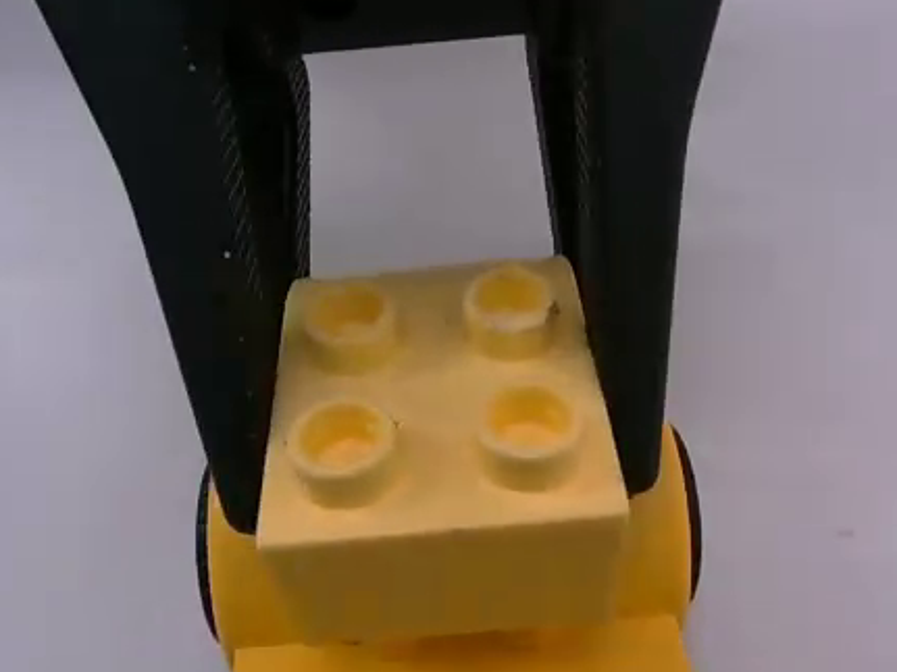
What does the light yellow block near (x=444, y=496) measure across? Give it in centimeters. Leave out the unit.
3.3

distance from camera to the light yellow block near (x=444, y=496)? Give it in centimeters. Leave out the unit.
7.6

